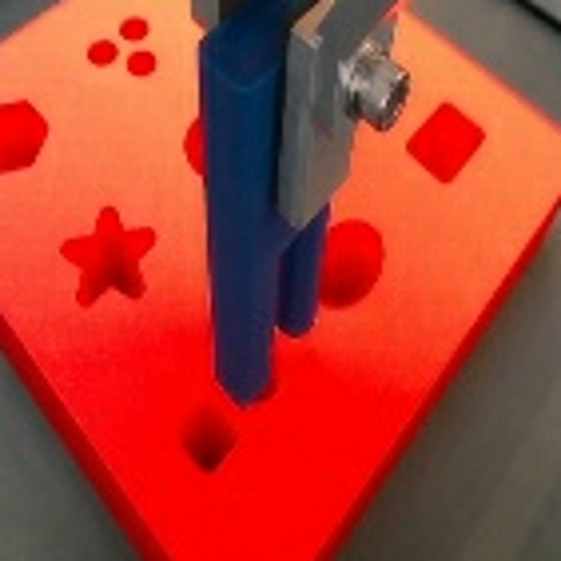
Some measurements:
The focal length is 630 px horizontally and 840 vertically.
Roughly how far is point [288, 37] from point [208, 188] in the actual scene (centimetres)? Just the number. 3.2
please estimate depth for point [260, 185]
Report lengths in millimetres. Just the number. 137
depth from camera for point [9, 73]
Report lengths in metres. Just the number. 0.283
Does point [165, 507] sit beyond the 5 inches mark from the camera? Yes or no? yes
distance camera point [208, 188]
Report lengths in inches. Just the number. 5.6
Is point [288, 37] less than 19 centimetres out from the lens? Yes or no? yes
